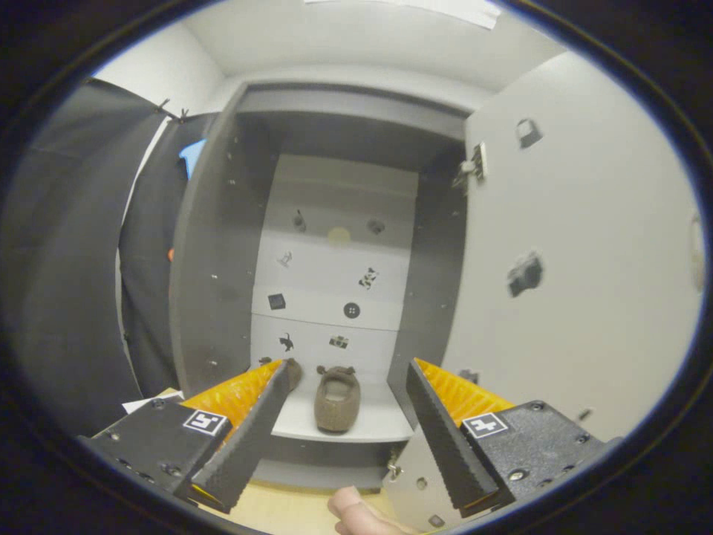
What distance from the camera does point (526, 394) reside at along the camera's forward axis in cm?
13.1

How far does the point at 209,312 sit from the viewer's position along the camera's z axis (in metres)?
0.303

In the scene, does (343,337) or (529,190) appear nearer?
(529,190)

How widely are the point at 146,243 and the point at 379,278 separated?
0.870m

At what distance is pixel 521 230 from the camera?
18.7 cm

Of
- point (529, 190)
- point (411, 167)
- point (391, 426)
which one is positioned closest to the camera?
point (529, 190)

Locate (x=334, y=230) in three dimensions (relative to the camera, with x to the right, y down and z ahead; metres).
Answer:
(-0.050, -0.097, 0.549)

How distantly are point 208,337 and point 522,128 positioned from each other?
503 mm

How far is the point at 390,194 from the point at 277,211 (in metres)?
0.273

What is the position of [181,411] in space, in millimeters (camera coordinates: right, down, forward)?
(-69, 65, 61)

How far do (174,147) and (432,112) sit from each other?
1.047m

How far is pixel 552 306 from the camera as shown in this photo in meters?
0.136

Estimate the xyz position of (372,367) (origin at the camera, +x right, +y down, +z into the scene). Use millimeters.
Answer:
(40, 276, 542)

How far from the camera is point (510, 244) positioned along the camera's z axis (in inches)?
7.92

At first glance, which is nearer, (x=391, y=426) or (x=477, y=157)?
(x=477, y=157)

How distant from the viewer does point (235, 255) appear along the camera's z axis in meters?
0.386

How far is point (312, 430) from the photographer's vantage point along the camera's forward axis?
12.57 inches

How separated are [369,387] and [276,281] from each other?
0.361 meters

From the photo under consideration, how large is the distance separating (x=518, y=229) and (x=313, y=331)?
1.536 ft

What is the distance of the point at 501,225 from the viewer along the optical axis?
8.62 inches

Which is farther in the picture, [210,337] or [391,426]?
[391,426]

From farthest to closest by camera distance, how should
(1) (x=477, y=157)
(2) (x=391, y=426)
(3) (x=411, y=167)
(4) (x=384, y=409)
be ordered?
(3) (x=411, y=167) → (4) (x=384, y=409) → (2) (x=391, y=426) → (1) (x=477, y=157)

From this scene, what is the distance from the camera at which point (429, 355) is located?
350 mm
